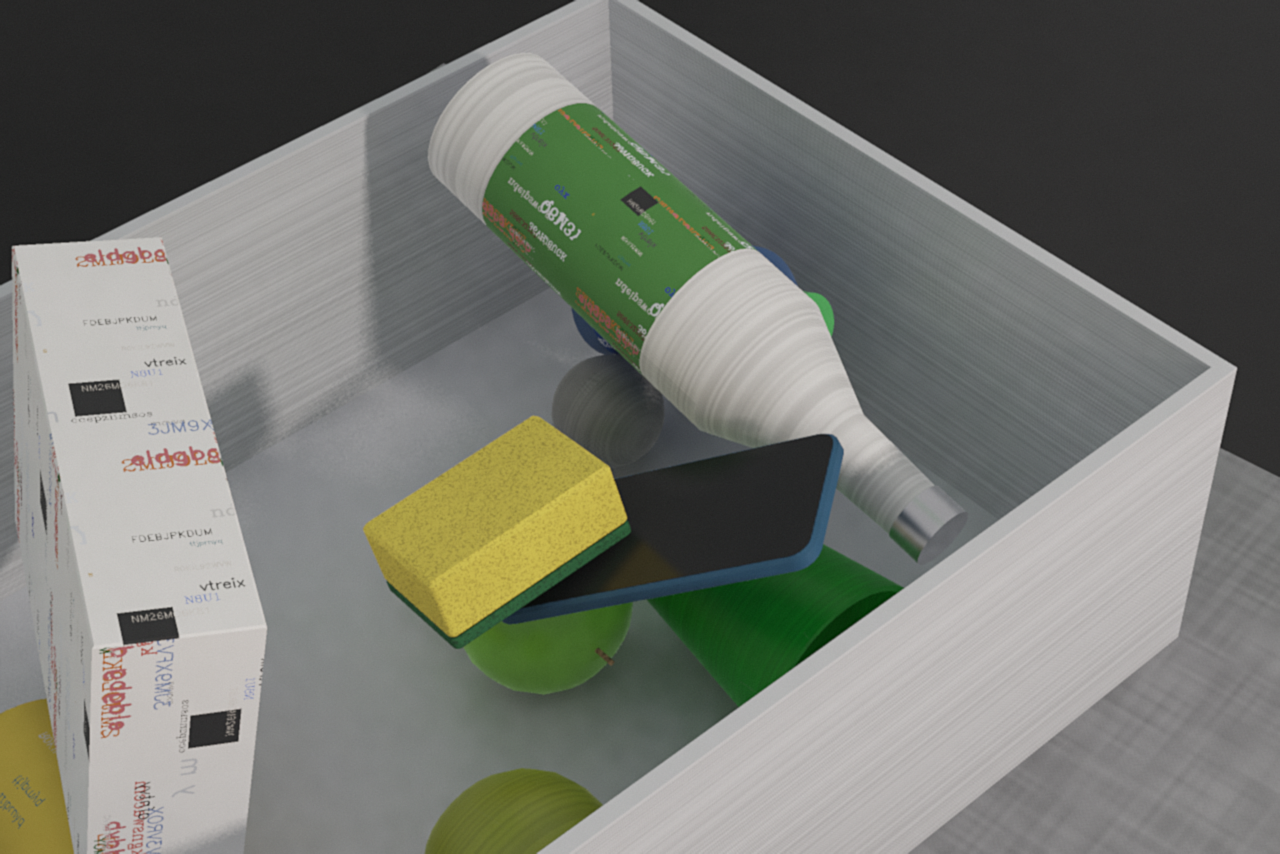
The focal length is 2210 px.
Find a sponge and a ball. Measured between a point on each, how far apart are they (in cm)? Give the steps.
Sponge: pixel (497, 530), depth ~ 89.0 cm
Ball: pixel (609, 409), depth ~ 107.9 cm
Difference across the image ~ 6.6 cm
Depth difference = 107.9 - 89.0 = 18.9 cm
Distance = sqrt(difference across the image**2 + depth difference**2) = sqrt(6.6**2 + 18.9**2) = 20.0 cm
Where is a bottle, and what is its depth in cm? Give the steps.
Location: (670, 284)
Edge pixels: (646, 378), (762, 256)
Size in pixels = sqrt((762 - 646)**2 + (378 - 256)**2) = 168 px
Real size ~ 7.4 cm
Depth = focal length * real size / size in pixels = 2210 * 7.4 / 168 = 97.3 cm
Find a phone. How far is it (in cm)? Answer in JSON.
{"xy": [708, 527], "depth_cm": 90.4}
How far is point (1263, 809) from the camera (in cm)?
96.0
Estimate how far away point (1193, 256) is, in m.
2.239
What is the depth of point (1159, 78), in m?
2.463
